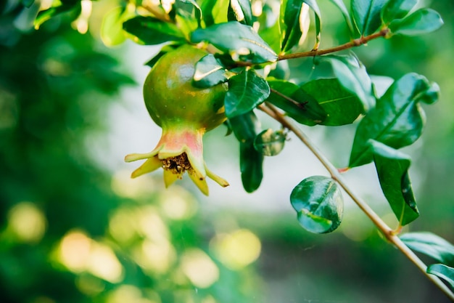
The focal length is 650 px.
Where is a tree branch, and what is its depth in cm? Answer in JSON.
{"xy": [336, 49], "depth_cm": 29.4}
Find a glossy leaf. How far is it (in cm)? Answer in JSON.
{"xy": [394, 117], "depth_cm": 31.0}
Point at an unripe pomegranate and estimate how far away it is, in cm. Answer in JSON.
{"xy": [180, 118], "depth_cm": 31.9}
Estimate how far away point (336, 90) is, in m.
0.32
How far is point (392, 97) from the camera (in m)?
0.31
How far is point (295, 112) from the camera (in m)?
0.32
